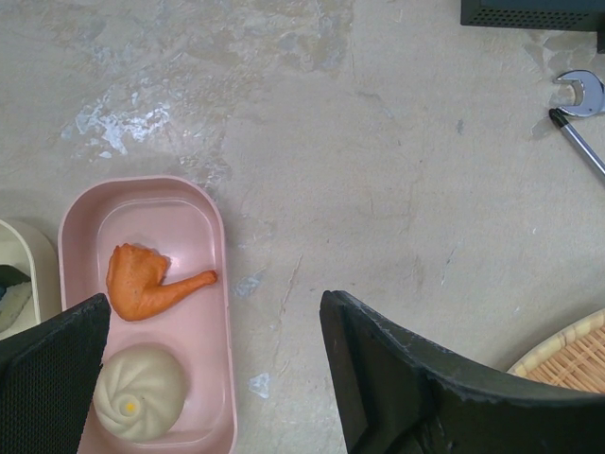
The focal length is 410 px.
<question>How far should I advance the hand so its fingertips are level with the wrench near 603,101 (mm)? Format: JSON</question>
<answer>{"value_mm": 178}</answer>
<question>After a 200 millimeters push forward along its pointing axis, is the end effector still shy of the pink tub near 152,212? Format: JSON</question>
<answer>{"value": false}</answer>
<question>Lateral offset direction of the pink tub relative to the TCP: left or right? Format: JSON</question>
<answer>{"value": "left"}</answer>
